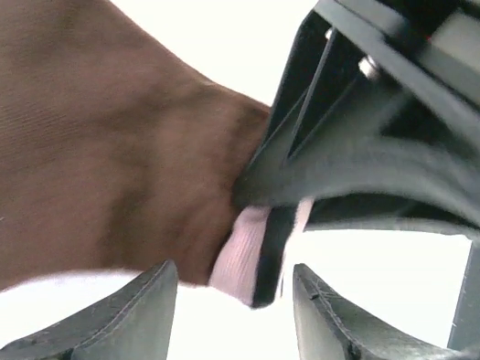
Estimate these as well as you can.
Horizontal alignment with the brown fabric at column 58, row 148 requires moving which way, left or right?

left

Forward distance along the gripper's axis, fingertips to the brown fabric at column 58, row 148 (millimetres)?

24

